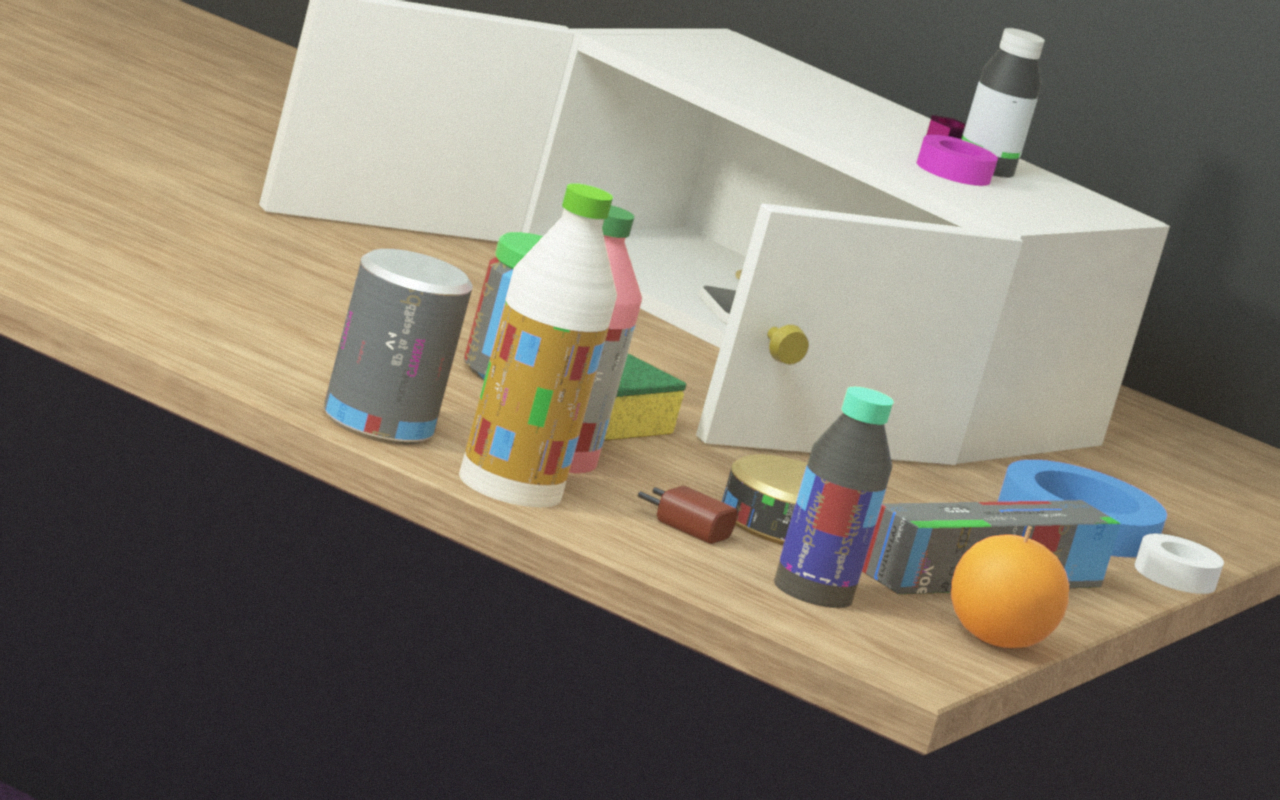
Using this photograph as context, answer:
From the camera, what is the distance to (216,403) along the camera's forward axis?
299.1 cm

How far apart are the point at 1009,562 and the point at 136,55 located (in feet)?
3.77

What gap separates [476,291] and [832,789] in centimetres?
62.5

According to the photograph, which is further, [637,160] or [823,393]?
[637,160]

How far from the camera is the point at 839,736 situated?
147.53 inches

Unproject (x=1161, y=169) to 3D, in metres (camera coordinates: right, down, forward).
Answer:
(0.400, -0.177, 3.545)

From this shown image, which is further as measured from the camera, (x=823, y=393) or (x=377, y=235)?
(x=377, y=235)

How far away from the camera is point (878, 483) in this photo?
9.430 feet

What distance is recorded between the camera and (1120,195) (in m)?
3.56

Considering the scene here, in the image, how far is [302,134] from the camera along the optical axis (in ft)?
11.13

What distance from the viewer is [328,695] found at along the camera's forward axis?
3.99 metres

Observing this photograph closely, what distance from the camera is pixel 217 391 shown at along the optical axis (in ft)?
9.81

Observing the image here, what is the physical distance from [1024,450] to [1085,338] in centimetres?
9.2

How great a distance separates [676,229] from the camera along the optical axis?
363.0 cm

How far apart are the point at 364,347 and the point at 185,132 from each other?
2.158ft

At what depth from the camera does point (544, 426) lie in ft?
9.54

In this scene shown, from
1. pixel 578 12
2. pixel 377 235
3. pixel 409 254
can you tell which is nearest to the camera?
pixel 409 254

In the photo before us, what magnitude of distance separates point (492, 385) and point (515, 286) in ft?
0.21

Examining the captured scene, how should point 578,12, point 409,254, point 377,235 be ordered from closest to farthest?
1. point 409,254
2. point 377,235
3. point 578,12

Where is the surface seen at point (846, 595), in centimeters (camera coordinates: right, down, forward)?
(12.9, 12.3, 289.7)

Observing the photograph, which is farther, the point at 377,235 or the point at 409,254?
the point at 377,235

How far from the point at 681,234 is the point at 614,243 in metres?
0.64

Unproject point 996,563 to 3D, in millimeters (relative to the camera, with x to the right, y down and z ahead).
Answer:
(222, 102, 2878)
